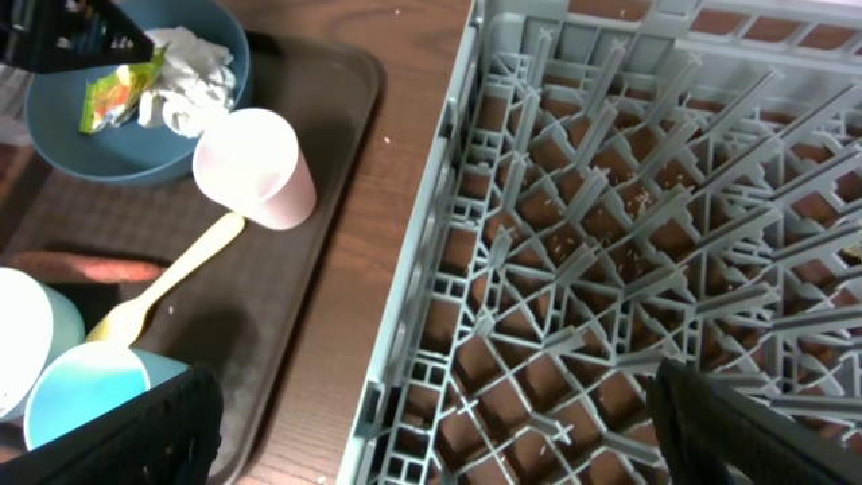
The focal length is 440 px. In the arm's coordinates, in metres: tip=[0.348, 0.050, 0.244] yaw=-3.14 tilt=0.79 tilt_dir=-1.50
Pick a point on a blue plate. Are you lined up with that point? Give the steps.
Blue plate: pixel (129, 155)
Going straight down, the gripper lands at: (448, 403)
Error right in the picture ≈ -0.302 m
Error up in the picture ≈ 0.217 m
Picture right, in the arm's axes = (cos(yaw), sin(yaw)) = (cos(-3.14), sin(-3.14)) = (-1.000, -0.002)
Picture up, in the arm's axes = (-sin(yaw), cos(yaw)) = (0.002, -1.000)
Move = error right × picture right + error up × picture up = -0.302 × (-1.000, -0.002) + 0.217 × (0.002, -1.000) = (0.302, -0.216) m
Goal = tip + move = (0.348, 0.050) + (0.302, -0.216) = (0.650, -0.166) m
Distance to move = √(0.302² + (-0.216)²) = 0.371 m
Lined up (within 0.02 m)? 0.371 ≥ 0.02, so no
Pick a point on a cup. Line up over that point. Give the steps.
Cup: pixel (249, 167)
Going straight down, the gripper lands at: (448, 403)
Error right in the picture ≈ -0.154 m
Error up in the picture ≈ 0.172 m
Picture right, in the arm's axes = (cos(yaw), sin(yaw)) = (cos(-3.14), sin(-3.14)) = (-1.000, -0.002)
Picture up, in the arm's axes = (-sin(yaw), cos(yaw)) = (0.002, -1.000)
Move = error right × picture right + error up × picture up = -0.154 × (-1.000, -0.002) + 0.172 × (0.002, -1.000) = (0.154, -0.172) m
Goal = tip + move = (0.348, 0.050) + (0.154, -0.172) = (0.502, -0.122) m
Distance to move = √(0.154² + (-0.172)²) = 0.231 m
Already lined up (within 0.02 m)? 0.231 ≥ 0.02, so no
